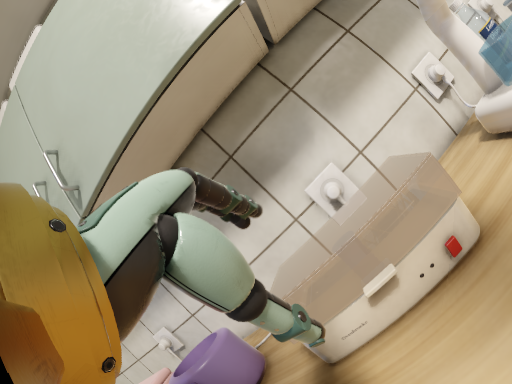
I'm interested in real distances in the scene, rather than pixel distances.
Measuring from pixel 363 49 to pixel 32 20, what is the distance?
1451 millimetres

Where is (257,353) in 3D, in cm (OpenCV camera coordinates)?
(0.3, 28.8, 38.7)

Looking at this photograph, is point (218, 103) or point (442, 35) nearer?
point (442, 35)

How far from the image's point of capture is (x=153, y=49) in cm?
34.0

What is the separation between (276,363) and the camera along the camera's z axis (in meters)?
0.360

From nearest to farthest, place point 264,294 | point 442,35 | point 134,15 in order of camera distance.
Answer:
point 264,294 → point 442,35 → point 134,15

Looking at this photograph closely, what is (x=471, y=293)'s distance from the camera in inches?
6.28

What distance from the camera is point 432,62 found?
0.416 meters

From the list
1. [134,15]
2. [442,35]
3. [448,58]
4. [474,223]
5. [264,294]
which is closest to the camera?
[264,294]

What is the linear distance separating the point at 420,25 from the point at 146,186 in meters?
0.670

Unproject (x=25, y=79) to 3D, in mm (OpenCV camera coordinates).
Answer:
(-647, -316, 446)

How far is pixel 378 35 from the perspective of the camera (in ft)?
1.471

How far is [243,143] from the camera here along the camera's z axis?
21.64 inches

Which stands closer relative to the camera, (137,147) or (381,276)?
(381,276)

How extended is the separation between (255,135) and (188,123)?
0.147 metres

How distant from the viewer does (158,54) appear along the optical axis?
0.339 meters

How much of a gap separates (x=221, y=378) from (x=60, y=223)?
15.32 inches

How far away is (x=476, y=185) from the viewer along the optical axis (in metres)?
0.262

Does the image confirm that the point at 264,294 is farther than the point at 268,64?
No

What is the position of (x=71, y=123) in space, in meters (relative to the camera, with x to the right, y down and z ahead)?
(-0.370, -0.137, 0.399)

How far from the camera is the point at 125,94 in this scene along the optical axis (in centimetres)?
36.0

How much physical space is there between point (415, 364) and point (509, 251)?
13.6 cm

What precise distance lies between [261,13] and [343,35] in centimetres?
21.1
